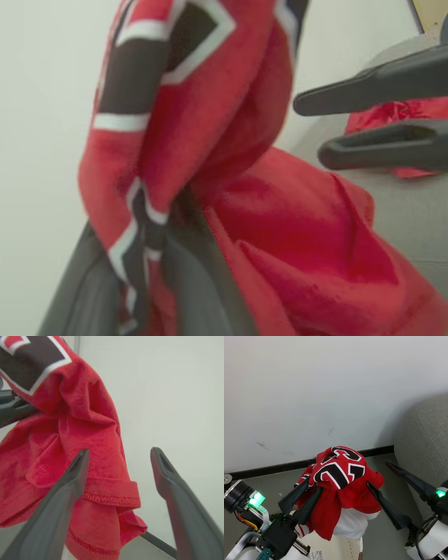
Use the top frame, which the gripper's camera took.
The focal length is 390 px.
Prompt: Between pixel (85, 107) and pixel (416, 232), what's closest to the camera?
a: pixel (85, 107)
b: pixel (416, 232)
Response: b

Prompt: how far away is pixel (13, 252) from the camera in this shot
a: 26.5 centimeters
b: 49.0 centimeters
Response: b

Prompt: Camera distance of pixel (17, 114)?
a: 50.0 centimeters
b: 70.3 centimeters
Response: a

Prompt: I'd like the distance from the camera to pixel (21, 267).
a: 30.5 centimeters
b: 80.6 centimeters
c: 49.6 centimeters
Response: c

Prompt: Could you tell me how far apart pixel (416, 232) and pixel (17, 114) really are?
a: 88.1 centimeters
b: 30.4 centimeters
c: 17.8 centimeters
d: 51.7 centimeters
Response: d

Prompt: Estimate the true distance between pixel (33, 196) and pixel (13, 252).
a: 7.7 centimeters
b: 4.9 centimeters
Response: a

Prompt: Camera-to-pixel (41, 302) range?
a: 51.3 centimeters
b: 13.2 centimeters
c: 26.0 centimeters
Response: a

